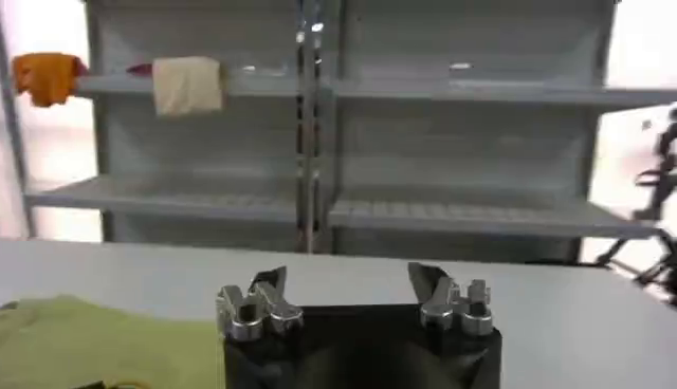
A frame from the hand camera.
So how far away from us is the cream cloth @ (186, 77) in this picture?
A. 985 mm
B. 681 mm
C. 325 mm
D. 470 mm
A.
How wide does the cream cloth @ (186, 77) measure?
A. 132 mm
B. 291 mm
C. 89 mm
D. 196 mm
D.
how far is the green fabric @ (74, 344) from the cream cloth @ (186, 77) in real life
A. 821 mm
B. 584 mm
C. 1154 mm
A.
